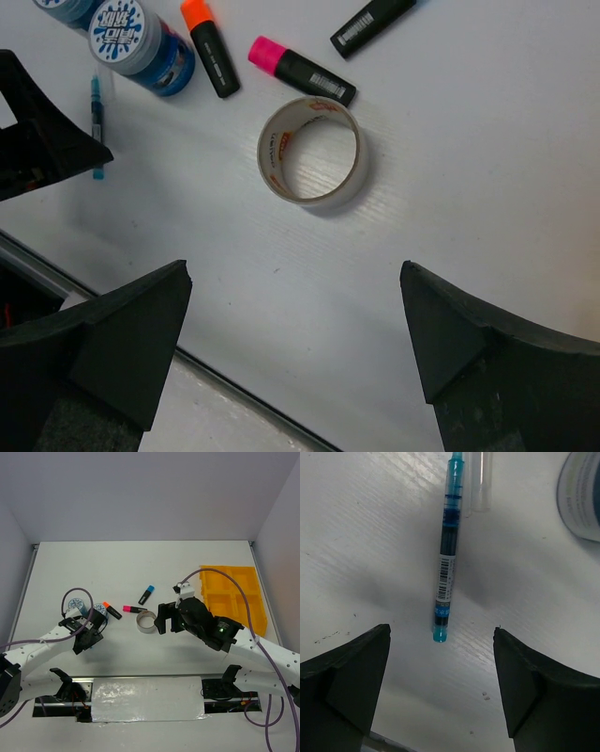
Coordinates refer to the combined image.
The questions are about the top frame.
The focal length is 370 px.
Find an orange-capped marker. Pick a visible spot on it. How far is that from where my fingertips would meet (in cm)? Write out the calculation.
Where the fingertips would meet: at (293, 270), depth ≈ 14.9 cm
Orange-capped marker: at (208, 51), depth ≈ 34.9 cm
Forward = object depth − fingertip depth = 34.9 − 14.9 = 20.0 cm
Right of the fingertips ≈ -8.9 cm
Down from the fingertips ≈ -18.2 cm
Total distance = √(forward² + right² + down²) = √(20.0² + (-8.9)² + (-18.2)²) = 28.5 cm
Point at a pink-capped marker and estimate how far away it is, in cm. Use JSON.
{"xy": [300, 75], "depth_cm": 32.0}
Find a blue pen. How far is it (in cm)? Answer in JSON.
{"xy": [95, 122], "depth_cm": 39.4}
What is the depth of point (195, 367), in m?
0.34
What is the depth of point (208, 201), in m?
0.35
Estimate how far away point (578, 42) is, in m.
0.27
